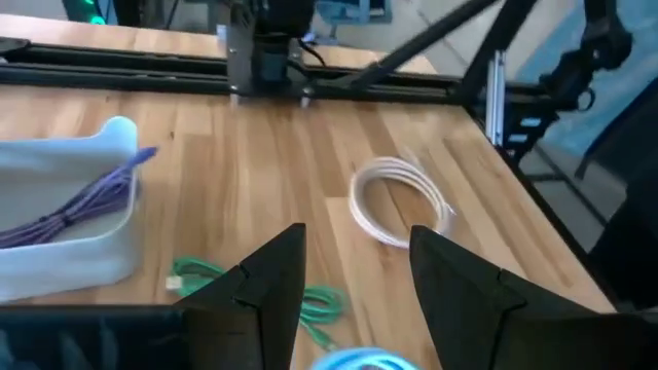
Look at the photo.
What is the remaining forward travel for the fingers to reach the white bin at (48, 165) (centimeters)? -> 21.1
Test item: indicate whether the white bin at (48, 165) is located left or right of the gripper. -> left
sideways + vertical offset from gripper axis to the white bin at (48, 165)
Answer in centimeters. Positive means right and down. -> -28.6, 3.4
